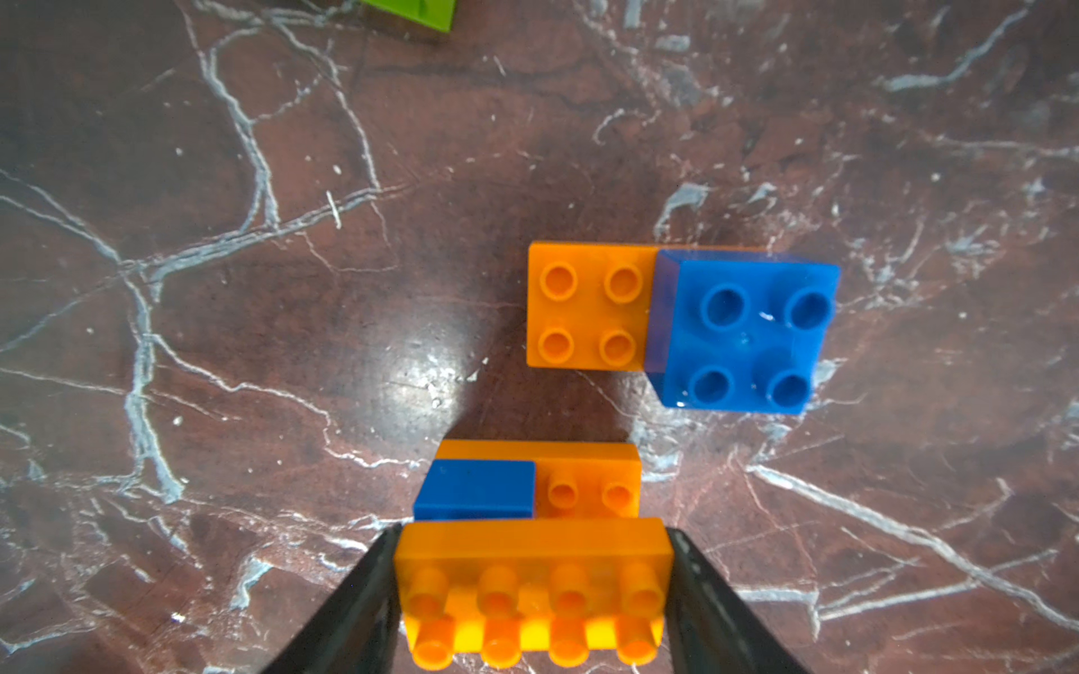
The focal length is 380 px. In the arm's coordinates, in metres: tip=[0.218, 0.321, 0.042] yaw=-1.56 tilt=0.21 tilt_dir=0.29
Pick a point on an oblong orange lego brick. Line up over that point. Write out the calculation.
Oblong orange lego brick: pixel (529, 540)
Where the gripper would land: (532, 547)
Error right in the picture ≈ 0.000 m
Error up in the picture ≈ 0.008 m
Picture right, in the arm's axes = (cos(yaw), sin(yaw)) = (cos(-1.56), sin(-1.56)) = (0.011, -1.000)
Picture up, in the arm's axes = (-sin(yaw), cos(yaw)) = (1.000, 0.011)
Move = error right × picture right + error up × picture up = 0.000 × (0.011, -1.000) + 0.008 × (1.000, 0.011) = (0.008, 0.000) m
Goal = tip + move = (0.218, 0.321) + (0.008, 0.000) = (0.226, 0.321) m
Distance to move = √(0.008² + 0.000²) = 0.008 m
Already lined up (within 0.02 m)? 0.008 < 0.02, so yes
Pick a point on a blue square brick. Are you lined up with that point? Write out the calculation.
Blue square brick: pixel (683, 327)
Where the gripper would land: (532, 547)
Error right in the picture ≈ 0.032 m
Error up in the picture ≈ 0.054 m
Picture right, in the arm's axes = (cos(yaw), sin(yaw)) = (cos(-1.56), sin(-1.56)) = (0.011, -1.000)
Picture up, in the arm's axes = (-sin(yaw), cos(yaw)) = (1.000, 0.011)
Move = error right × picture right + error up × picture up = 0.032 × (0.011, -1.000) + 0.054 × (1.000, 0.011) = (0.054, -0.031) m
Goal = tip + move = (0.218, 0.321) + (0.054, -0.031) = (0.272, 0.290) m
Distance to move = √(0.054² + (-0.031)²) = 0.062 m
Lined up (within 0.02 m)? 0.062 ≥ 0.02, so no
